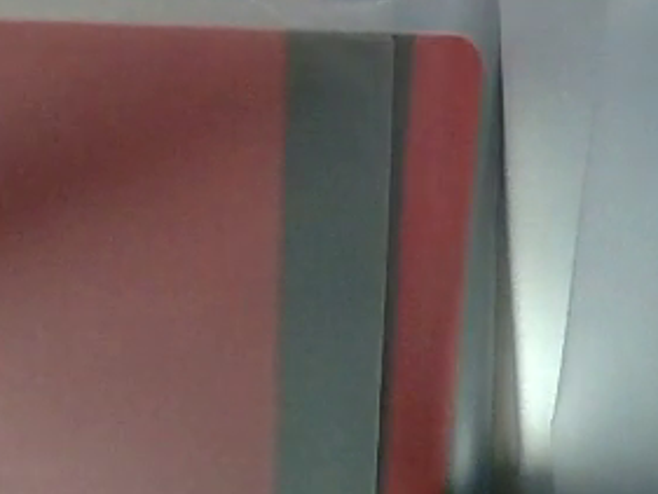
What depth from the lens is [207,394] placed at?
10.9 cm

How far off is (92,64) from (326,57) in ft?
0.115

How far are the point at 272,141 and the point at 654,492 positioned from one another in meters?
0.050

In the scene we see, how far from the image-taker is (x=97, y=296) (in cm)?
11.9

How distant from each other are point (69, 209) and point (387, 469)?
53 millimetres

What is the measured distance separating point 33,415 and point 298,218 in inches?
2.31

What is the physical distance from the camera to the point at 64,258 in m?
0.122

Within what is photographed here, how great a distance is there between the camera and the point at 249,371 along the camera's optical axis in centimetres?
10.4

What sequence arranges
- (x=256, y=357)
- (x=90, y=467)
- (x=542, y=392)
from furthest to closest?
(x=90, y=467) > (x=256, y=357) > (x=542, y=392)

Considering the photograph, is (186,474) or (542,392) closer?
(542,392)

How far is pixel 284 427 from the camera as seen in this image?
0.336 feet

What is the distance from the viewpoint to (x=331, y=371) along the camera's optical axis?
0.097 metres

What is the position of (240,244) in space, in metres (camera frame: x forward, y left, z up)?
(0.101, 0.009, 0.000)

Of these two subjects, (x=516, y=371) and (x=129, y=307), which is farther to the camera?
(x=129, y=307)

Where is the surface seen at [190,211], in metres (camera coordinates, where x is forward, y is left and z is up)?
(0.105, 0.015, 0.004)

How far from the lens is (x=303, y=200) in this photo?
0.311ft

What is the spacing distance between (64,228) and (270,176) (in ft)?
0.119

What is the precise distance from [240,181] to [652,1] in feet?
0.161

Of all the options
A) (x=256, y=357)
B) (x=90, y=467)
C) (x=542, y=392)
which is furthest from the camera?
(x=90, y=467)

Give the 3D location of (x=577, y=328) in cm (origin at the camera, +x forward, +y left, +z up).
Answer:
(7.7, -2.1, -0.7)

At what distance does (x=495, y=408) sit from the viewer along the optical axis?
8.7cm

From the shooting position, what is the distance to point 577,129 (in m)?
0.072

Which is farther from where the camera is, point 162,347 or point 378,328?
point 162,347
